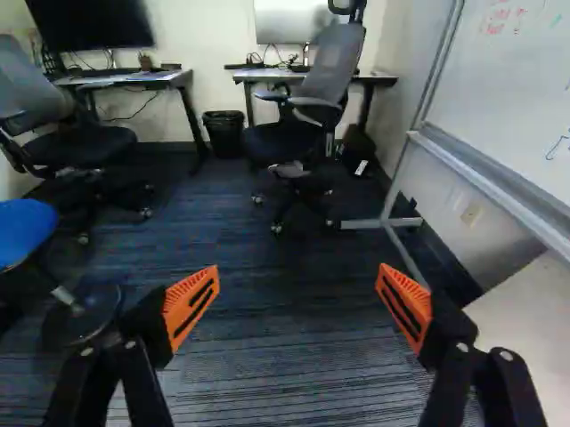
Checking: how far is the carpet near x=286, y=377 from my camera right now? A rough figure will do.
The camera is 82 centimeters from the carpet near x=286, y=377.
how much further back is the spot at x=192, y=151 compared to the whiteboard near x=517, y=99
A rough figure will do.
Roughly 178 centimeters.
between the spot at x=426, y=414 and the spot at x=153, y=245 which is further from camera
The spot at x=153, y=245 is more distant.
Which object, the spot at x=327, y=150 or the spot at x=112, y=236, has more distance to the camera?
The spot at x=112, y=236 is the farther one.
